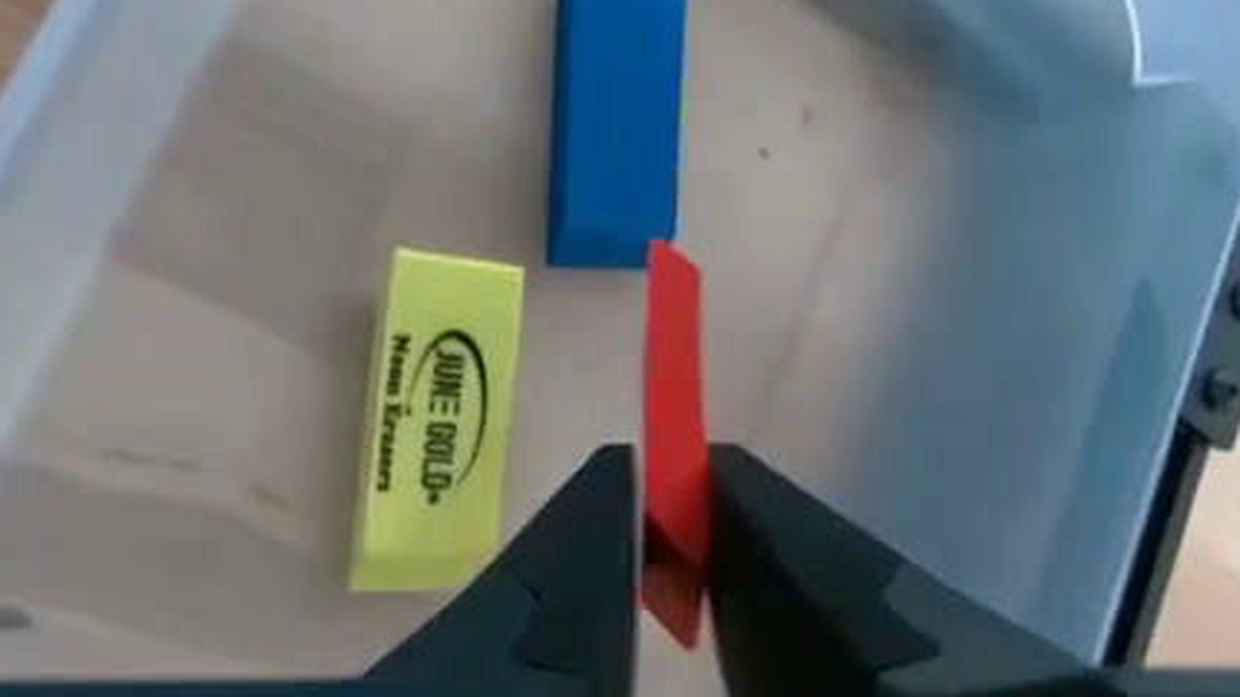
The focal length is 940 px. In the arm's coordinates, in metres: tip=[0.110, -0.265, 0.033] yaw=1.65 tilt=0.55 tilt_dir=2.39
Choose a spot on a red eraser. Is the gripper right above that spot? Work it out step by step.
Red eraser: at (672, 426)
Spot straight below the gripper: (536, 437)
Gap right in the picture ≈ -0.006 m (measured parallel to the ground, though from here the point appears right of the landing spot)
Gap up in the picture ≈ 0.008 m
Picture right, in the arm's axes = (cos(yaw), sin(yaw)) = (cos(1.65), sin(1.65)) = (-0.079, 0.997)
Picture up, in the arm's axes = (-sin(yaw), cos(yaw)) = (-0.997, -0.079)
Move = gap right × picture right + gap up × picture up = -0.006 × (-0.079, 0.997) + 0.008 × (-0.997, -0.079) = (-0.008, -0.007) m
Goal = tip + move = (0.110, -0.265) + (-0.008, -0.007) = (0.102, -0.272) m
Length of the move = √((-0.008)² + (-0.007)²) = 0.011 m
Lined up (within 0.02 m)? 0.011 < 0.02, so yes
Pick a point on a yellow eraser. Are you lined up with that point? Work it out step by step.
Yellow eraser: at (435, 415)
Spot straight below the gripper: (536, 437)
Gap right in the picture ≈ -0.019 m
Gap up in the picture ≈ 0.005 m
Picture right, in the arm's axes = (cos(yaw), sin(yaw)) = (cos(1.65), sin(1.65)) = (-0.079, 0.997)
Picture up, in the arm's axes = (-sin(yaw), cos(yaw)) = (-0.997, -0.079)
Move = gap right × picture right + gap up × picture up = -0.019 × (-0.079, 0.997) + 0.005 × (-0.997, -0.079) = (-0.003, -0.019) m
Goal = tip + move = (0.110, -0.265) + (-0.003, -0.019) = (0.107, -0.284) m
Length of the move = √((-0.003)² + (-0.019)²) = 0.019 m
Lined up (within 0.02 m)? 0.019 < 0.02, so yes
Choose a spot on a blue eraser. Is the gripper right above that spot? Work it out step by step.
Blue eraser: at (617, 105)
Spot straight below the gripper: (536, 437)
Gap right in the picture ≈ 0.009 m
Gap up in the picture ≈ 0.051 m
Picture right, in the arm's axes = (cos(yaw), sin(yaw)) = (cos(1.65), sin(1.65)) = (-0.079, 0.997)
Picture up, in the arm's axes = (-sin(yaw), cos(yaw)) = (-0.997, -0.079)
Move = gap right × picture right + gap up × picture up = 0.009 × (-0.079, 0.997) + 0.051 × (-0.997, -0.079) = (-0.052, 0.005) m
Goal = tip + move = (0.110, -0.265) + (-0.052, 0.005) = (0.058, -0.260) m
Length of the move = √((-0.052)² + 0.005²) = 0.052 m
Lined up (within 0.02 m)? 0.052 ≥ 0.02, so no
